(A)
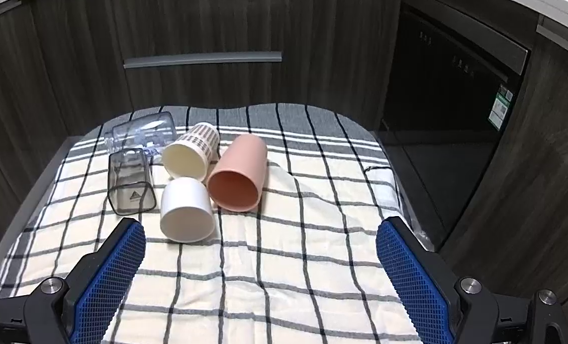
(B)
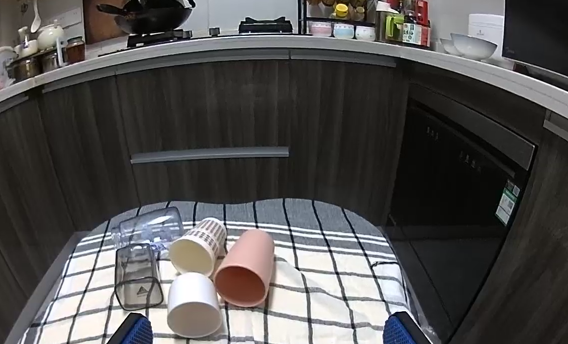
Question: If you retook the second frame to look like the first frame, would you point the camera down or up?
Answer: down

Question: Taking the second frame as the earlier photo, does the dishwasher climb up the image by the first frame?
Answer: yes

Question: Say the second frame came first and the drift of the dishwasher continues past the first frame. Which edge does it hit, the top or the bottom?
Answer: the top

